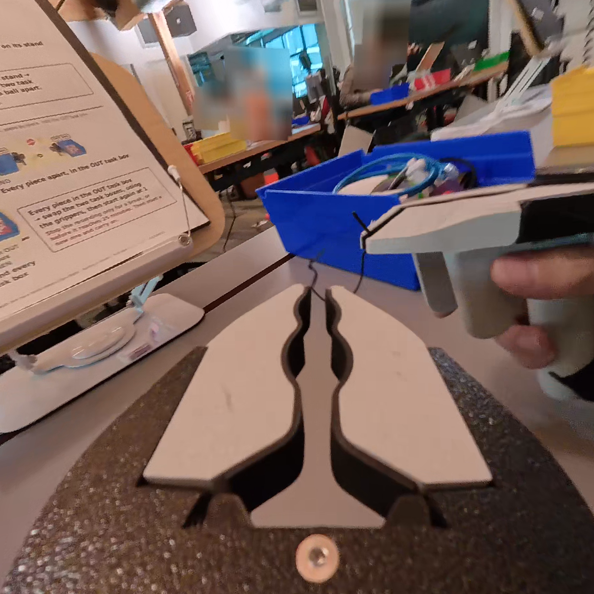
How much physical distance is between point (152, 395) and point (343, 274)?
372 mm

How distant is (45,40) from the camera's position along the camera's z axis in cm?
38.0

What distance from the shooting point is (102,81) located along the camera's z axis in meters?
0.397

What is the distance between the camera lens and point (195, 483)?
6.2 centimetres

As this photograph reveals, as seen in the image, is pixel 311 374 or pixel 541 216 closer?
pixel 541 216

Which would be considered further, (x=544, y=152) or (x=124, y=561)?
(x=544, y=152)

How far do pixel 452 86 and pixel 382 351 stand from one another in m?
3.931

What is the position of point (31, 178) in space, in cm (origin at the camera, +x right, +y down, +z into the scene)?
(-23.0, -10.1, 33.1)

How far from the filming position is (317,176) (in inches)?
22.49

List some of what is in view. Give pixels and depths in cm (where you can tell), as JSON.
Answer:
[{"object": "thin black wire", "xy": [362, 263]}, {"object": "blue bin", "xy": [323, 227], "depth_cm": 42.7}, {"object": "white stand", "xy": [97, 348], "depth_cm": 42.2}]

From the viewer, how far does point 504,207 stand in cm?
12.2

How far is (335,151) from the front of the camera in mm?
4911

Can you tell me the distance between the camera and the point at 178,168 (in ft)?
1.342

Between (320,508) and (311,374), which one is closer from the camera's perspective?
(320,508)

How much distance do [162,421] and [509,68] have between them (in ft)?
15.949

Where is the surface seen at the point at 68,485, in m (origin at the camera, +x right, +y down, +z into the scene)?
(-0.040, 0.034, 0.063)

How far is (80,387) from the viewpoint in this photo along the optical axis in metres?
0.370

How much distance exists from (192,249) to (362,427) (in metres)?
0.342
